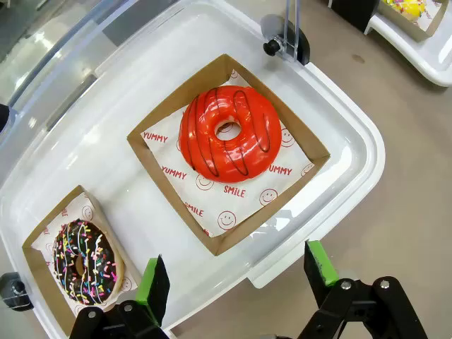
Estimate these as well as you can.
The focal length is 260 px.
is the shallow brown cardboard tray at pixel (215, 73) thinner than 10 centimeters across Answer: no
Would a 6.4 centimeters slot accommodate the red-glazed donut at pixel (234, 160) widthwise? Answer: no
